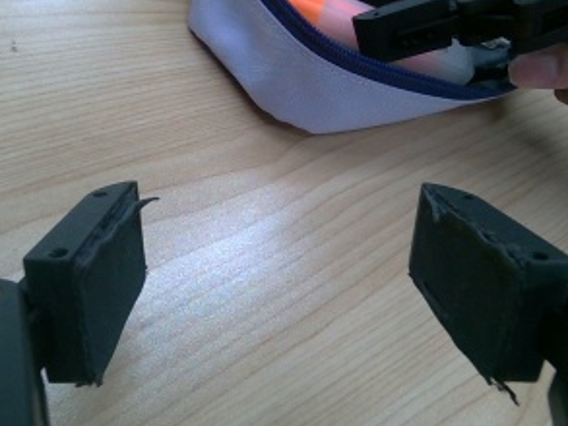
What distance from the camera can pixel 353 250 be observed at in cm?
16.8

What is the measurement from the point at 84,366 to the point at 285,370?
8.0 centimetres

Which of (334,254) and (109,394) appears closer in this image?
(109,394)

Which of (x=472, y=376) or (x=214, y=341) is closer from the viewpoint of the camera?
(x=214, y=341)

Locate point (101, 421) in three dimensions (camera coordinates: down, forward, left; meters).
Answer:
(0.056, 0.108, 0.049)

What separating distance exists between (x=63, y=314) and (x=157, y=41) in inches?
6.36

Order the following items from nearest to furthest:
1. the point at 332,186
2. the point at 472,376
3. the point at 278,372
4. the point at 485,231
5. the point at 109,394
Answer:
the point at 485,231 → the point at 109,394 → the point at 278,372 → the point at 472,376 → the point at 332,186

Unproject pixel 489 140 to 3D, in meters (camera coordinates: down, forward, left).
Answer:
(-0.040, 0.243, -0.114)

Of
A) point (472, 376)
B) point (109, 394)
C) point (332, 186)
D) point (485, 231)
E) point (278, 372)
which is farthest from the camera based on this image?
point (332, 186)

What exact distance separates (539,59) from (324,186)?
104mm

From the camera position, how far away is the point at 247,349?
5.21 inches

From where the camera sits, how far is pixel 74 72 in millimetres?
164

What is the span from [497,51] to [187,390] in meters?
0.245

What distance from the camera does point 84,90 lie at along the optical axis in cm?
16.1

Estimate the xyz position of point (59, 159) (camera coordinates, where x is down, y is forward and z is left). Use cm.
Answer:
(-1.9, 14.2, 7.9)

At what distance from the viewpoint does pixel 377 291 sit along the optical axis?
0.162 meters

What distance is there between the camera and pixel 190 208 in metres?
0.151

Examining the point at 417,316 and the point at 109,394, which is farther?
the point at 417,316

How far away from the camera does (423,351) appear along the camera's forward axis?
15.5cm

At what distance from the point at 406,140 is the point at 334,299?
0.102m

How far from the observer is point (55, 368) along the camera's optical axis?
0.065m

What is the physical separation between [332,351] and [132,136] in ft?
0.353

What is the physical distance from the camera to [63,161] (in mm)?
142
